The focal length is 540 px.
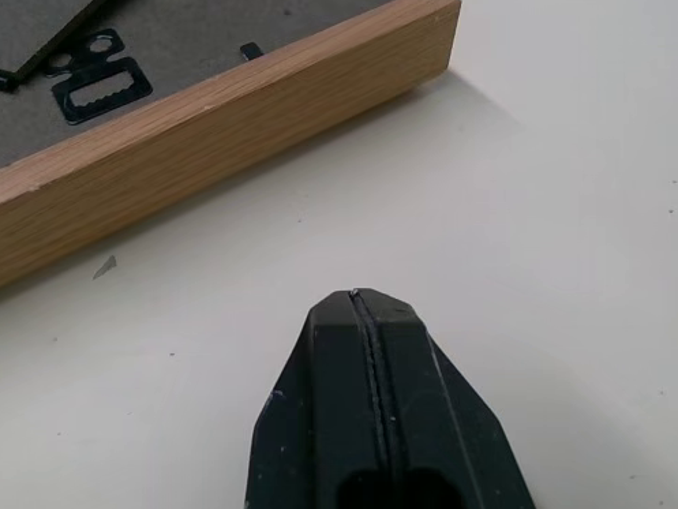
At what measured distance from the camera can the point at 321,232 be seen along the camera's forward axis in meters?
0.13

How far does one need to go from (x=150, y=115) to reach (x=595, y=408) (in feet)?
0.36

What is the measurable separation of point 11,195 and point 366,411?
8.5cm

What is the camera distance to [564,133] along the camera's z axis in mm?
148

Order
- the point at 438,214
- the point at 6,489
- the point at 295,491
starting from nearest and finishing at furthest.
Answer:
1. the point at 295,491
2. the point at 6,489
3. the point at 438,214

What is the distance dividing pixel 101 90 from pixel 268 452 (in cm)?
10.1

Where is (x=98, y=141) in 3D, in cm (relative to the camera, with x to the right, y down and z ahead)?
(-5.1, -2.4, 11.2)

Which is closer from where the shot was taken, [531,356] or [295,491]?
[295,491]

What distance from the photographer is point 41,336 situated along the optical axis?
11.2cm

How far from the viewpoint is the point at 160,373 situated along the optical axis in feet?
0.36

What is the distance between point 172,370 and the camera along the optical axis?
0.11 m

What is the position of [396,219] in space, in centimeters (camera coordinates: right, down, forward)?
(1.4, -0.9, 13.2)

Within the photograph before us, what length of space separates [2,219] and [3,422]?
4.1cm

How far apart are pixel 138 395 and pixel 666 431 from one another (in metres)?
0.10

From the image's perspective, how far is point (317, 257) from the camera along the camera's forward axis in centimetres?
12.7

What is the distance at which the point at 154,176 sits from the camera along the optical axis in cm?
11.7

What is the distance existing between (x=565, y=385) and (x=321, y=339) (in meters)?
0.06

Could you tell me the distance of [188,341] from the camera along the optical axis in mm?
116

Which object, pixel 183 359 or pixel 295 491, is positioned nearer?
pixel 295 491

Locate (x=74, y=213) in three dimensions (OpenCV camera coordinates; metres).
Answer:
(-0.056, -0.009, 0.111)

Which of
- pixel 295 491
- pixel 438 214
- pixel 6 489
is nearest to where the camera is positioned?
pixel 295 491

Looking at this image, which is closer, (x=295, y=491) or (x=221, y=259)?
(x=295, y=491)

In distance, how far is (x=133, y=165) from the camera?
0.11m
